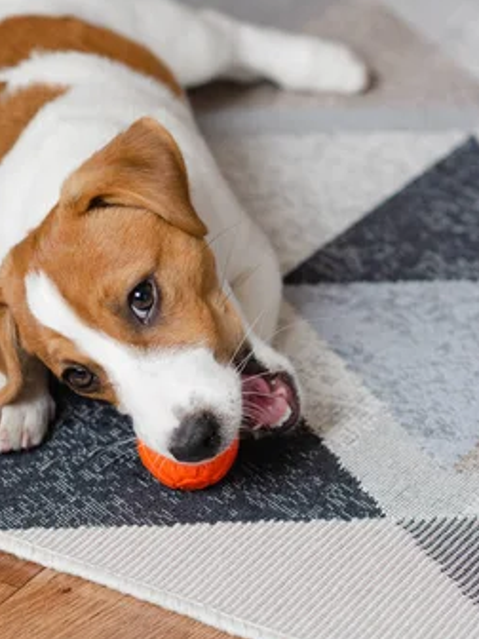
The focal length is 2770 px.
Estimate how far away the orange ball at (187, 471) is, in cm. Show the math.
Opposite edges: (137, 453), (238, 453)
Actual size ≈ 4.3 cm
Apparent size = 238 - 137 = 101 px
Depth = focal length · actual size / apparent size = 2770 · 4.3 / 101 = 117.9 cm
